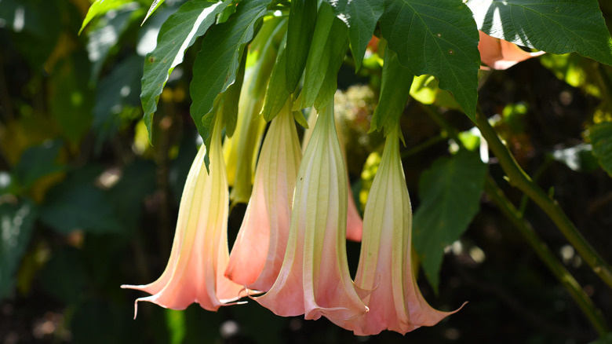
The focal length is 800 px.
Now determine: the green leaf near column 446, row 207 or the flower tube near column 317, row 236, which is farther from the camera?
green leaf
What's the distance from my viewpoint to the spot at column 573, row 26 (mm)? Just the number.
647
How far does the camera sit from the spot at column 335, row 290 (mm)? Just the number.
654
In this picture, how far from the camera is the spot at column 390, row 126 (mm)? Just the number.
691
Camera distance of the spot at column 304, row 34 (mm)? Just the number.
666
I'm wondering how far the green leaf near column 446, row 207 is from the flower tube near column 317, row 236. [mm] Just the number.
274
